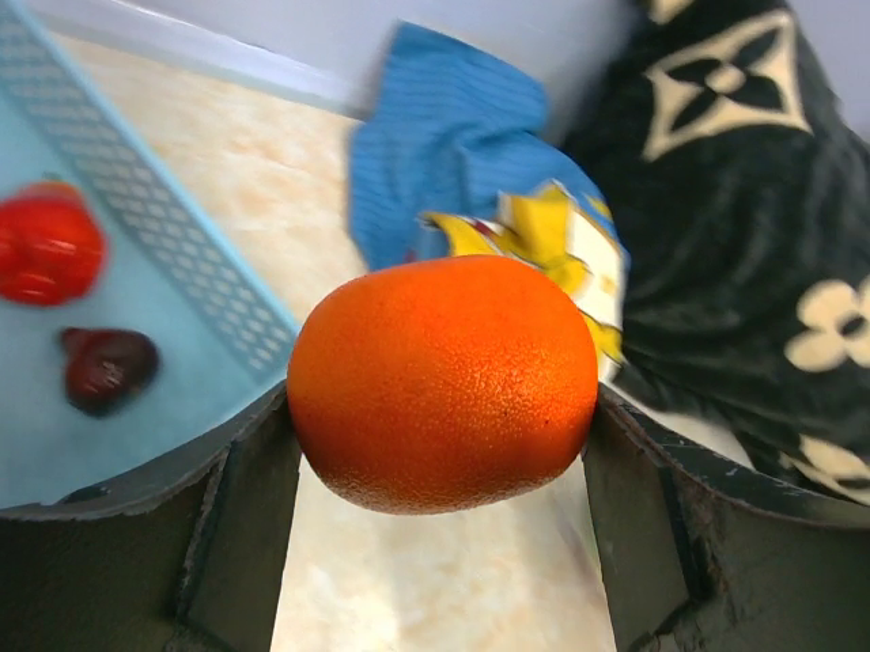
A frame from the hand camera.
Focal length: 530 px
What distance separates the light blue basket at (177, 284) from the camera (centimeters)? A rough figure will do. 34 centimeters
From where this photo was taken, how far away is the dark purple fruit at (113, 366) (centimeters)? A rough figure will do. 28 centimeters
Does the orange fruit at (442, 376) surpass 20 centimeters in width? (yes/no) no
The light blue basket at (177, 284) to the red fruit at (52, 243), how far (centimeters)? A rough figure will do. 7 centimeters
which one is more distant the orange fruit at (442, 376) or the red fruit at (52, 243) the red fruit
